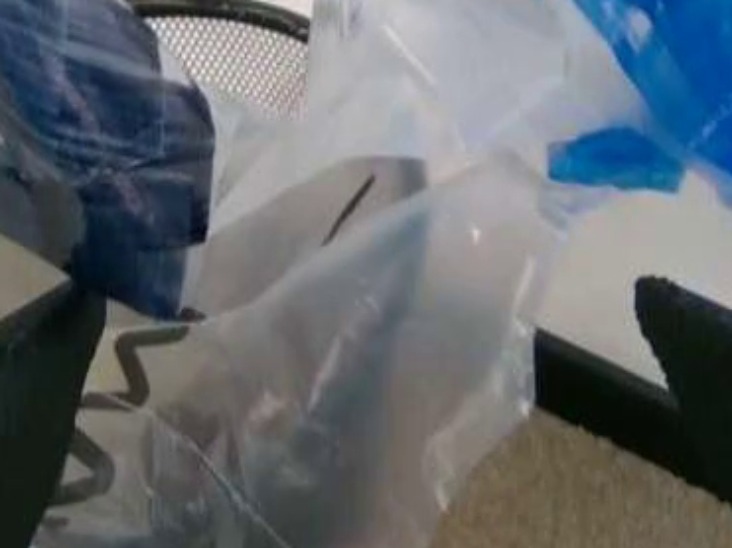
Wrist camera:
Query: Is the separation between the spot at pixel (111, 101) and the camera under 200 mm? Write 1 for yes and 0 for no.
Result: 1
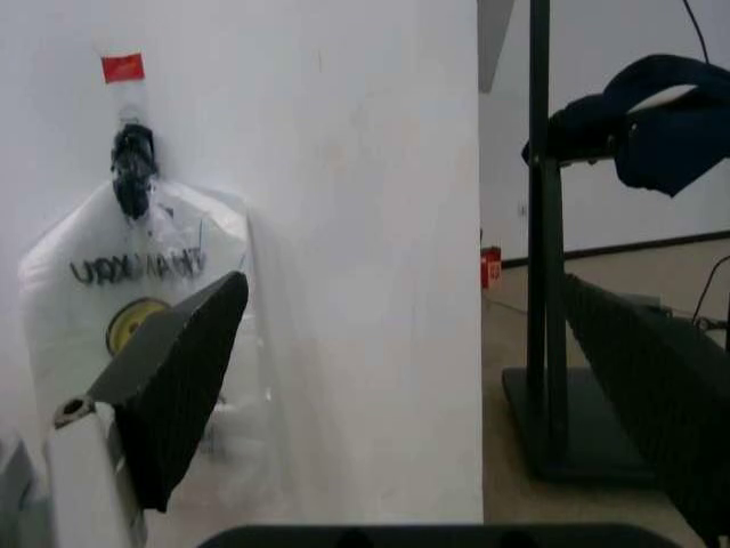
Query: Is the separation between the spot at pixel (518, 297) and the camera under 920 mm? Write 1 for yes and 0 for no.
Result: 0
